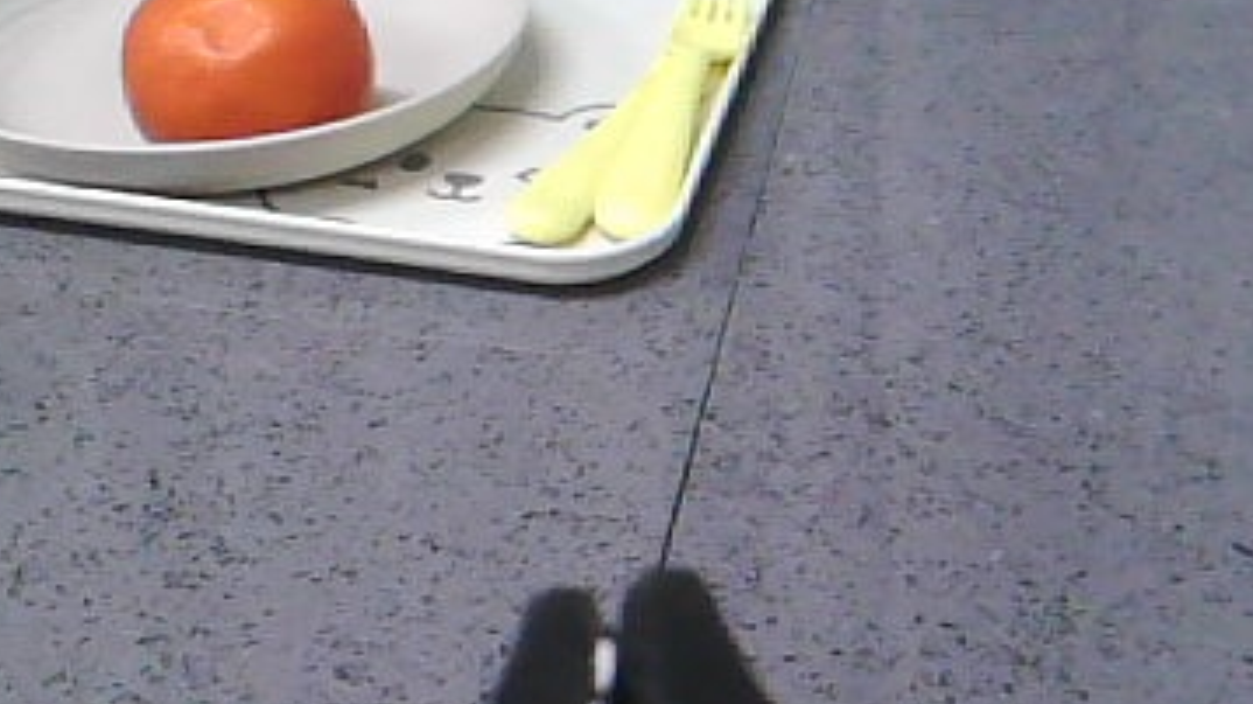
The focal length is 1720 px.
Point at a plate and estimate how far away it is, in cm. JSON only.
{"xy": [5, 43], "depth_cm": 58.2}
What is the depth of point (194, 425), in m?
0.410
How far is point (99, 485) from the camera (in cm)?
39.1
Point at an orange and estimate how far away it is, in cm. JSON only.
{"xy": [246, 50], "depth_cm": 47.2}
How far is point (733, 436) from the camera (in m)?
0.406
